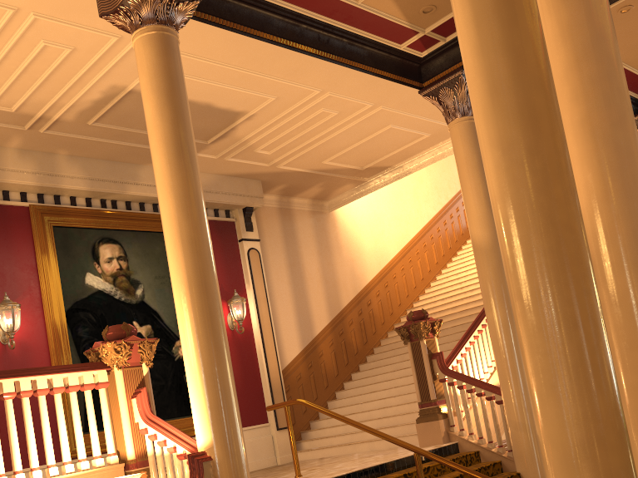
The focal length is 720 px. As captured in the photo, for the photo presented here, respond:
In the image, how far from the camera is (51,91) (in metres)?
8.61

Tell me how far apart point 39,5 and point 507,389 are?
623 cm

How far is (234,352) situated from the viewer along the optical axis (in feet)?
38.2

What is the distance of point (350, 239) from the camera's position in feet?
48.4

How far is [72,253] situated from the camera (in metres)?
10.3

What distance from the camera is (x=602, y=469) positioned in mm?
2617

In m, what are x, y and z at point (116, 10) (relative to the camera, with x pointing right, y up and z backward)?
(-1.59, 1.75, -6.06)

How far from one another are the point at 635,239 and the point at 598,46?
0.97 m

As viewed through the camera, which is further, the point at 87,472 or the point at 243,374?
the point at 243,374

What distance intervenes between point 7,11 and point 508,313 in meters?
6.00

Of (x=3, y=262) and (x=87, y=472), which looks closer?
(x=87, y=472)

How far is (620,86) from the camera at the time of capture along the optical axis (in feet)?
11.9

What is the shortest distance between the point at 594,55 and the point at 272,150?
8.06 m

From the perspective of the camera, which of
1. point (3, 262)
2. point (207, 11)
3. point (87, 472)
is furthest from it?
point (3, 262)

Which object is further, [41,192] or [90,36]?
[41,192]

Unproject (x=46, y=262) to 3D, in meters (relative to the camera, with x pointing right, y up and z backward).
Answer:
(-3.63, -0.34, -9.96)

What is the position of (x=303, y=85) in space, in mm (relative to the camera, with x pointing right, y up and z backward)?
(-212, 1905, -9528)

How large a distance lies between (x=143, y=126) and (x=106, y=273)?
218cm

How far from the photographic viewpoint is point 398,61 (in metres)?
8.94

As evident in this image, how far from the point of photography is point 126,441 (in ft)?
19.9

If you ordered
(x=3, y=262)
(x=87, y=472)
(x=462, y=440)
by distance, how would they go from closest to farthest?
(x=87, y=472), (x=462, y=440), (x=3, y=262)

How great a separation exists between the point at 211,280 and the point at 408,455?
3856 mm

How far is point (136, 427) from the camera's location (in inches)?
243
